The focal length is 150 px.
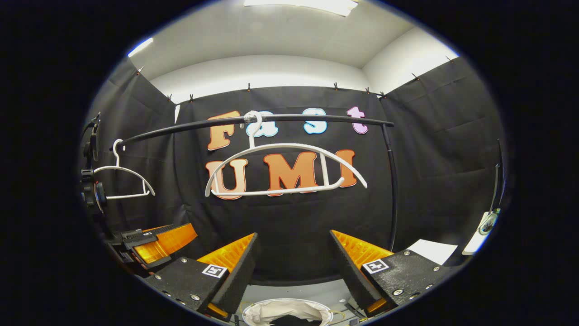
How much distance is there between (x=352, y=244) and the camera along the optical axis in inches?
4.32

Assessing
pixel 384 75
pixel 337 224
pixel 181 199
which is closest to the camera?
pixel 181 199

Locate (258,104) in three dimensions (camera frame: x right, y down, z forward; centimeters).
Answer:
(-26.8, -58.2, 108.9)

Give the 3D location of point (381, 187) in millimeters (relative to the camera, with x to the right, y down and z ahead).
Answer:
(773, 201, 1047)

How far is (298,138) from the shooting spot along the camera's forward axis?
3.424ft

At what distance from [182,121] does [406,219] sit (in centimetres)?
223.4

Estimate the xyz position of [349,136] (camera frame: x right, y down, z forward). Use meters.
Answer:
(0.478, -0.275, 1.088)

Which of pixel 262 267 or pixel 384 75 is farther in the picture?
pixel 384 75

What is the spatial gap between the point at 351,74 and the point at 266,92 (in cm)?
213.7

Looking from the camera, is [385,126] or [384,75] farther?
[384,75]

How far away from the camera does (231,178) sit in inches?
37.22

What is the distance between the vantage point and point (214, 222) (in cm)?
87.9

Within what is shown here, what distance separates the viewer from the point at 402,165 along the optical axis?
104.2cm

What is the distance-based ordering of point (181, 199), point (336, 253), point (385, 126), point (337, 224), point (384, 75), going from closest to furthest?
point (336, 253)
point (385, 126)
point (181, 199)
point (337, 224)
point (384, 75)

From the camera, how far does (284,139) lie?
1.035 m

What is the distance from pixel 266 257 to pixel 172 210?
824mm

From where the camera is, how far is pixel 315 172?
1023 mm

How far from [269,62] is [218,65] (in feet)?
2.547

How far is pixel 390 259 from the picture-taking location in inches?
2.42

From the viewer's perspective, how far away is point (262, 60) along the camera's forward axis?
5.328 feet

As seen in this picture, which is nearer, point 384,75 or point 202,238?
point 202,238

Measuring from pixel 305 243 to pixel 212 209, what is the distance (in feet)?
2.496

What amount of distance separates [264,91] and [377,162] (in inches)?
47.63
